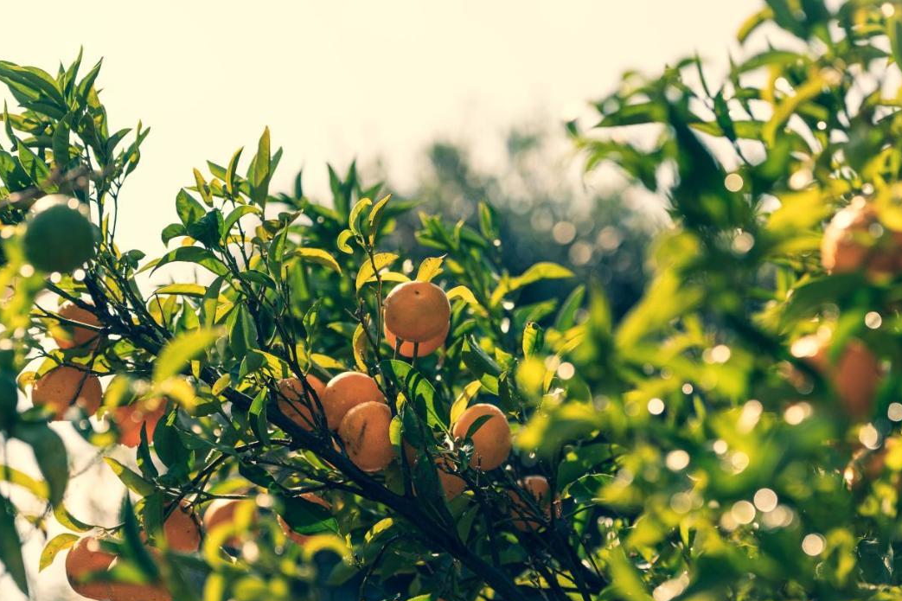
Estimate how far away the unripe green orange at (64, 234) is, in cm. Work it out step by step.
Edge pixels: (58, 194), (58, 273)
Real size ≈ 6.6 cm
Size in the image = 273 - 194 = 79 px
Focal length ≈ 2930 px
Depth = focal length × real size / size in the image = 2930 × 6.6 / 79 = 244.8 cm
